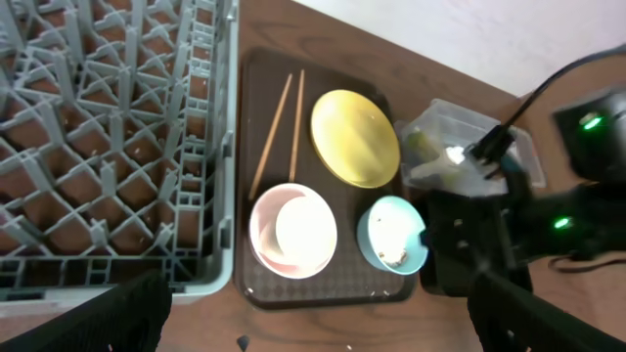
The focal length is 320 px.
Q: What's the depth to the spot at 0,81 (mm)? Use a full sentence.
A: Seen from the camera, the spot at 0,81 lies at a depth of 315 mm.
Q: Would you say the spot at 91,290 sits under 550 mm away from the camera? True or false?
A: True.
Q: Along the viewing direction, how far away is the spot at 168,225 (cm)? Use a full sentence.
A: The spot at 168,225 sits 34.2 cm from the camera.
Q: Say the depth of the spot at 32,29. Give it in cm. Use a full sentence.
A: In this image, the depth of the spot at 32,29 is roughly 35.7 cm.
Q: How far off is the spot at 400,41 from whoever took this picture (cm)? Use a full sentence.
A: Relative to the camera, the spot at 400,41 sits at a depth of 74.0 cm.
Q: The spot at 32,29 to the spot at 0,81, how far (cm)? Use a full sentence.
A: A string stretched from the spot at 32,29 to the spot at 0,81 would measure 8.3 cm.
